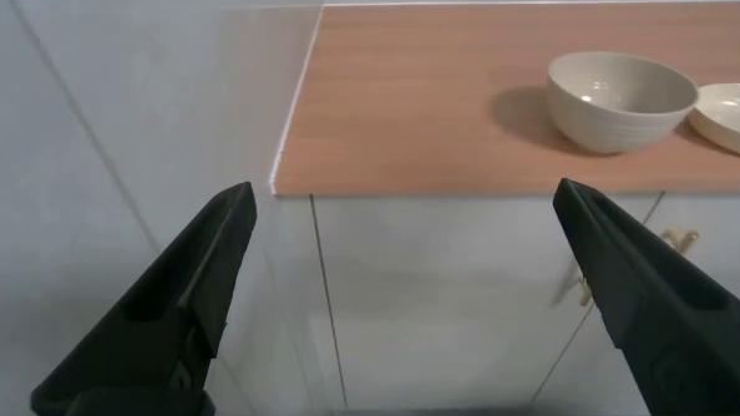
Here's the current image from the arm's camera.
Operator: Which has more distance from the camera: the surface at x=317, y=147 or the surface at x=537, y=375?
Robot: surface at x=537, y=375
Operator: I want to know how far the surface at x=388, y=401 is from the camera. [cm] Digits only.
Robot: 77.6
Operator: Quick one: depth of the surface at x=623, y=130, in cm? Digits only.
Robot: 37.7
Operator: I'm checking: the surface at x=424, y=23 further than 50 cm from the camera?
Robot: Yes
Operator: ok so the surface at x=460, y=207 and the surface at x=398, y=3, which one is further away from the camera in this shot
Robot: surface at x=398, y=3
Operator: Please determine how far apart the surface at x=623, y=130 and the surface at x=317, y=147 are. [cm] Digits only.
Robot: 29.6
